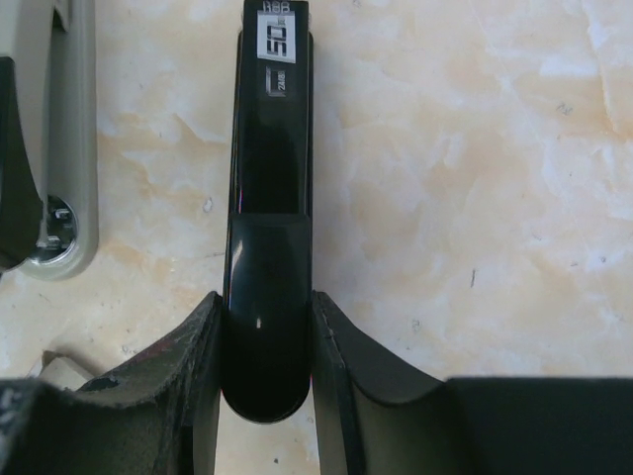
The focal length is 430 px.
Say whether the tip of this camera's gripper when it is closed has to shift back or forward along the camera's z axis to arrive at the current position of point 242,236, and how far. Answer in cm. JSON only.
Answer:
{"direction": "back", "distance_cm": 1.9}

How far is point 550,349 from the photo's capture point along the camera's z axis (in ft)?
0.611

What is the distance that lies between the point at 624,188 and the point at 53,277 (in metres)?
0.244

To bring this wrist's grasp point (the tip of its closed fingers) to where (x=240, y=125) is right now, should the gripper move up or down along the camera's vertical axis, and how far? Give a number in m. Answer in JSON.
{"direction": "up", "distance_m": 0.058}

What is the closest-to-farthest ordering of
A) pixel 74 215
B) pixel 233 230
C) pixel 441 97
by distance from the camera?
pixel 233 230 < pixel 74 215 < pixel 441 97

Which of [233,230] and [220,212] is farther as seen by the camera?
[220,212]

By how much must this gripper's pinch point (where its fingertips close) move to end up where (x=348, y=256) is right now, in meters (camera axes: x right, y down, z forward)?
(0.029, -0.013, 0.034)

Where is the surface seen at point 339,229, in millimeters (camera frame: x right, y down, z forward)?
(9, -4, 182)

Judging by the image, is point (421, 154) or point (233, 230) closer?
point (233, 230)

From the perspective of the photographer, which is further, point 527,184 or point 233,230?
point 527,184

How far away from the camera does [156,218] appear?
6.97 inches

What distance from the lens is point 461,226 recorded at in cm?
18.6

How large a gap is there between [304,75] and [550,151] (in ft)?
0.377

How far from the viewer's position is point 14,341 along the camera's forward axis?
170 millimetres

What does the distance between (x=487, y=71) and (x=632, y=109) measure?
0.212ft

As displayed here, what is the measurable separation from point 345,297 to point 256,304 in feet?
0.207

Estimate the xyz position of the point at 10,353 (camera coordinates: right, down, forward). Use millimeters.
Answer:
(-130, 49, 170)

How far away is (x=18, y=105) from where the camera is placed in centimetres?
12.8

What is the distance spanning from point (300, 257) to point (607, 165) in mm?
148

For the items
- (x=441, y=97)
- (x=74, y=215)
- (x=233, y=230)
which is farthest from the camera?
(x=441, y=97)

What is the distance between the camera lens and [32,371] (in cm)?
17.0

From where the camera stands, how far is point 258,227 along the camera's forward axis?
13.0cm

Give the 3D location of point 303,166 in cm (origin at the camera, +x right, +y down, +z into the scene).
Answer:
(-0.5, -2.3, 13.8)

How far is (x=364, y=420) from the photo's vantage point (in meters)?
0.067

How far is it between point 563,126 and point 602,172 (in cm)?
2.6

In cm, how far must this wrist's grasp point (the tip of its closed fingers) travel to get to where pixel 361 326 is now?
5.0

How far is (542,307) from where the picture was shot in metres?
0.187
